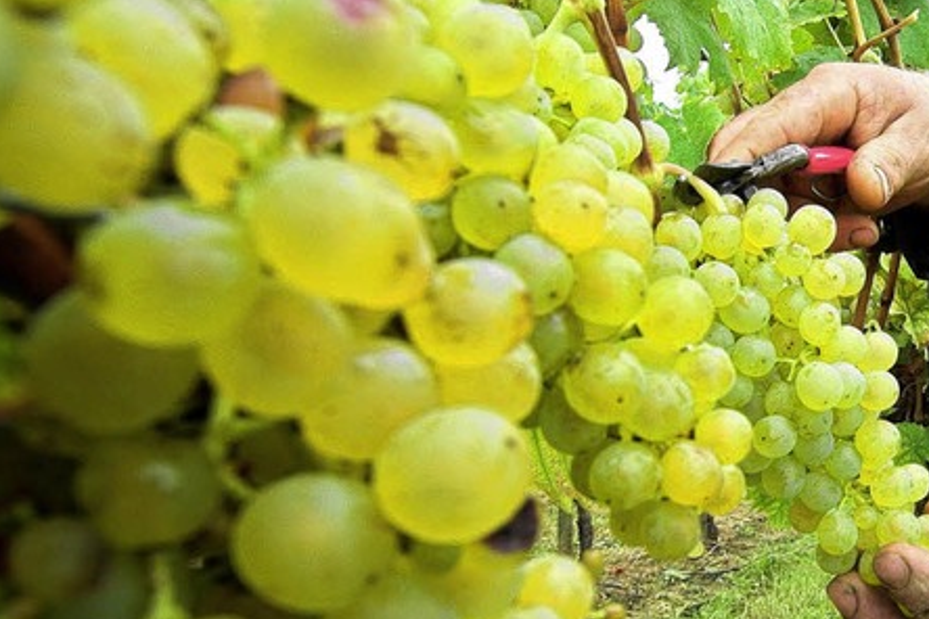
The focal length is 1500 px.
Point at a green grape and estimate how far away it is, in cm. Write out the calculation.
Pixel: (340, 233)
Edge pixels: (252, 187), (427, 279)
Apparent size = √((427 - 252)² + (279 - 187)²) = 198 px
True size ≈ 1.6 cm
Depth = focal length × true size / apparent size = 1500 × 1.6 / 198 = 12.1 cm
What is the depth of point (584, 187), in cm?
15.8
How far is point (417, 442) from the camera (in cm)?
12.6
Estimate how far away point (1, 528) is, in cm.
12.0
